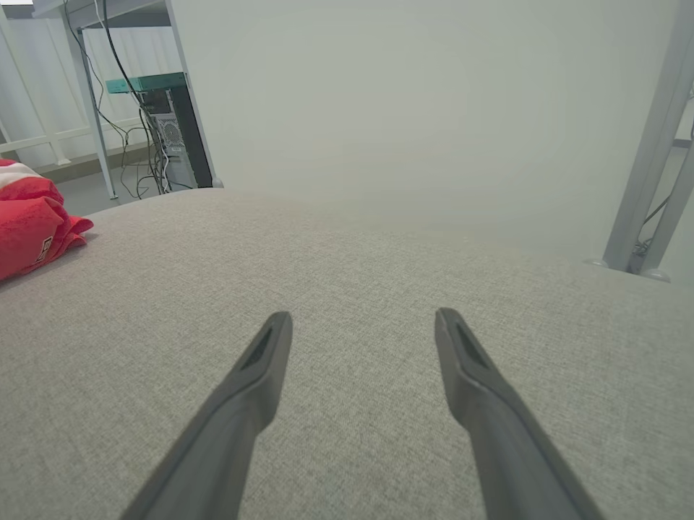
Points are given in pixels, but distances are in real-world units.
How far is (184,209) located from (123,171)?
6.446 ft

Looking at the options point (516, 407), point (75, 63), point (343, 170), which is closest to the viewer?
point (516, 407)

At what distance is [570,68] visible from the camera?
1.421ft

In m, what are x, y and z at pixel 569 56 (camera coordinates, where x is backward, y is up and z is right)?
(-0.430, 0.244, 0.266)

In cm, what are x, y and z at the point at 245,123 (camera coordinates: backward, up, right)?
(-84.9, 31.1, -23.2)

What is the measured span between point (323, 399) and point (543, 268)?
18.5 centimetres

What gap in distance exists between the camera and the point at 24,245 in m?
0.283

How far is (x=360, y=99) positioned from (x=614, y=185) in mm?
411

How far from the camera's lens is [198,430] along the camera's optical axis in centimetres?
6.5

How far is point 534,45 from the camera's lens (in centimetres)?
44.9

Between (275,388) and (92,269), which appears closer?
(275,388)

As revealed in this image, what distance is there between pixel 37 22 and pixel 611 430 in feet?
8.905

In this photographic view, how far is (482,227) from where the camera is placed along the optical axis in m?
0.578

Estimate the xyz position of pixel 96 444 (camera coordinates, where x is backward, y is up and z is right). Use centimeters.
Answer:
(-14.4, -7.7, -10.5)

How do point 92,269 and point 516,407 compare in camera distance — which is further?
point 92,269

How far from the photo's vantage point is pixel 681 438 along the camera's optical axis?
0.120m

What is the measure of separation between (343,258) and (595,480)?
19.9cm

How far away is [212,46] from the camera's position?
32.13 inches

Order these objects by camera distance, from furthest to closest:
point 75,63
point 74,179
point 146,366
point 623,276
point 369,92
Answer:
1. point 74,179
2. point 75,63
3. point 369,92
4. point 623,276
5. point 146,366

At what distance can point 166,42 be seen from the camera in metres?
2.243

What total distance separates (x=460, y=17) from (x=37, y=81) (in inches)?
92.07

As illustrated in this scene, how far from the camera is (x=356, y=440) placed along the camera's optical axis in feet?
0.432
